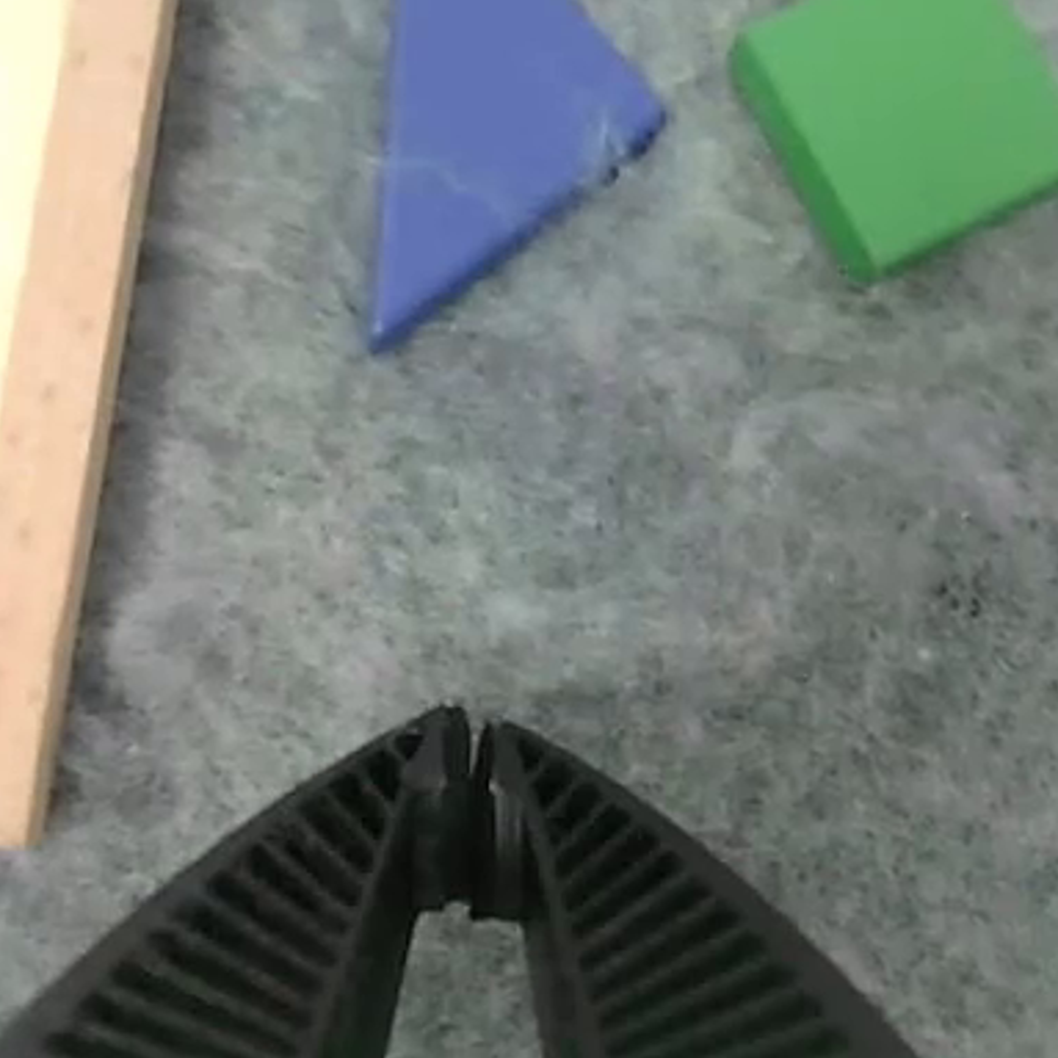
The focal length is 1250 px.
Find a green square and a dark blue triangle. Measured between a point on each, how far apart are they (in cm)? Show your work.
Green square: pixel (915, 117), depth ≈ 16.5 cm
Dark blue triangle: pixel (517, 109), depth ≈ 15.7 cm
Gap across the image ≈ 5.2 cm
Depth gap = 16.5 − 15.7 = 0.8 cm
Total distance = √(gap across the image² + depth gap²) = √(5.2² + 0.8²) = 5.3 cm
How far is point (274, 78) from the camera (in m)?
0.159
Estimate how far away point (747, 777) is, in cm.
15.5
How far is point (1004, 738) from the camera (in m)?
0.162
